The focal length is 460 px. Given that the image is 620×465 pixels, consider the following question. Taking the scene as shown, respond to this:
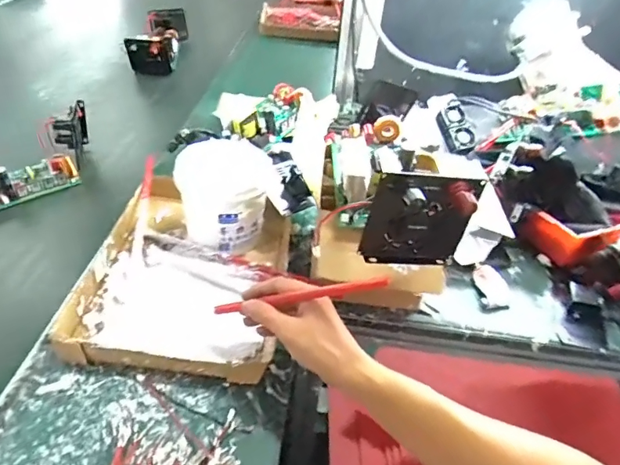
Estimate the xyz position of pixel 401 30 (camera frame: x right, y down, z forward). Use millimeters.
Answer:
(208, -460, 1062)

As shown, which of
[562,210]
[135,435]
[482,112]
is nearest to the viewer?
[135,435]

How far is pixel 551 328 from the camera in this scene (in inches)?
23.05

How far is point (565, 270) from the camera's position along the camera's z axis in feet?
2.22

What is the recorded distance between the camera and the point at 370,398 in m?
0.41

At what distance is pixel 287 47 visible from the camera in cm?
125.9

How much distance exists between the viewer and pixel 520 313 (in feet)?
1.99

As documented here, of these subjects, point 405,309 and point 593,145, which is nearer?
point 405,309

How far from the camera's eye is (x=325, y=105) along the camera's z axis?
88.5cm

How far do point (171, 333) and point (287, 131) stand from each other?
17.61 inches

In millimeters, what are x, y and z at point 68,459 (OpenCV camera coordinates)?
(-224, 210, 416)

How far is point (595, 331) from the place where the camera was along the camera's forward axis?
0.58m

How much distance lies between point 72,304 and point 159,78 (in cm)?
77.0

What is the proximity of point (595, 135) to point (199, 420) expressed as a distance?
0.69m

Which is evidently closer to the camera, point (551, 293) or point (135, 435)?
point (135, 435)

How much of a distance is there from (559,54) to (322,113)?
453 millimetres

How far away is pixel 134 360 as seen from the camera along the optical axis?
0.48 metres

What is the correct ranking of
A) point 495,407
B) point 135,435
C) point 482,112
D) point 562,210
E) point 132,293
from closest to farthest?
point 135,435 → point 132,293 → point 562,210 → point 482,112 → point 495,407

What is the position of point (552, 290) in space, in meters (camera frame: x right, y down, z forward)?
(0.324, 0.077, 0.632)

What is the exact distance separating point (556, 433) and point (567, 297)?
21.17 inches

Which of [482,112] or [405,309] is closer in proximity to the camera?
[405,309]

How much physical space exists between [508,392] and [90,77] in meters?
1.24

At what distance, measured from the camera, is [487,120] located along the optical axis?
854mm
